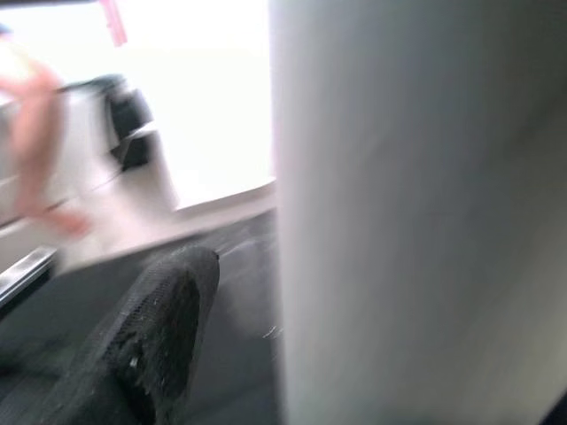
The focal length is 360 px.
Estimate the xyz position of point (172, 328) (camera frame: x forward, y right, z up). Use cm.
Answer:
(6.9, -2.2, -2.2)

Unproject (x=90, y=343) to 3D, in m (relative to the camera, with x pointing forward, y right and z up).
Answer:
(0.064, -0.035, -0.024)

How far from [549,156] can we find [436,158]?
1.1cm

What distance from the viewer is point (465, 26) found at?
0.100 feet

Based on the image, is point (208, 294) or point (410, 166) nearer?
point (410, 166)

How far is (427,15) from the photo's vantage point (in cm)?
3.1

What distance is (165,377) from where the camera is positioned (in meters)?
0.068

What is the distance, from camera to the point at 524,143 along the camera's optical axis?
0.111 ft

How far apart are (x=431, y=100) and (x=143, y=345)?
5.9cm

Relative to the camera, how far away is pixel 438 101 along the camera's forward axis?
0.033m

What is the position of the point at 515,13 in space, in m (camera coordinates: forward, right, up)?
(0.030, 0.019, 0.017)

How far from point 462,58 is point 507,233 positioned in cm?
2.2

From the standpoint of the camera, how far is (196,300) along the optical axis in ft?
0.237

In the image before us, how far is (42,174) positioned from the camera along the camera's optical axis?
32.49 inches

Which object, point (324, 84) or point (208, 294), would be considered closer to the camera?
point (324, 84)

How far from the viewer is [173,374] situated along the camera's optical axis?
7.0 centimetres

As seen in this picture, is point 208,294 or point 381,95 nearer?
point 381,95

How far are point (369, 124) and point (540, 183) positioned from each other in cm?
1.9

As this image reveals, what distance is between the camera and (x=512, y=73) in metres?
0.031

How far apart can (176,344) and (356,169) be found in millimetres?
55

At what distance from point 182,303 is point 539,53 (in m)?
0.065
